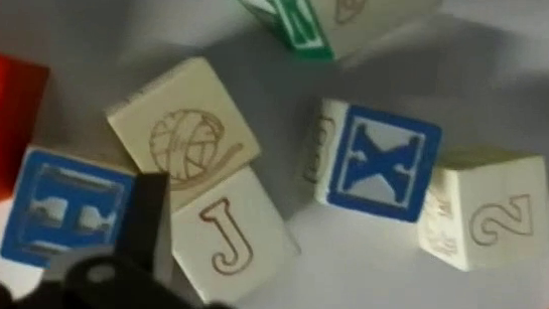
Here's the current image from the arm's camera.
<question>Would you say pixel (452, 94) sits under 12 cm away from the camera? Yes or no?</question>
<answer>No.</answer>
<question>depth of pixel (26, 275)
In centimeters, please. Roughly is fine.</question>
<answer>~22 cm.</answer>
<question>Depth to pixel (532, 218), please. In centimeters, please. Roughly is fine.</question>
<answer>~23 cm.</answer>
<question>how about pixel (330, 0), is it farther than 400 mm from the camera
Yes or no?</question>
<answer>No.</answer>
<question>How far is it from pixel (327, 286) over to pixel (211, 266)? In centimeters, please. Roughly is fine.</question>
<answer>~6 cm.</answer>
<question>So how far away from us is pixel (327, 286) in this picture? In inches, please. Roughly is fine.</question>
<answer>~10 in.</answer>
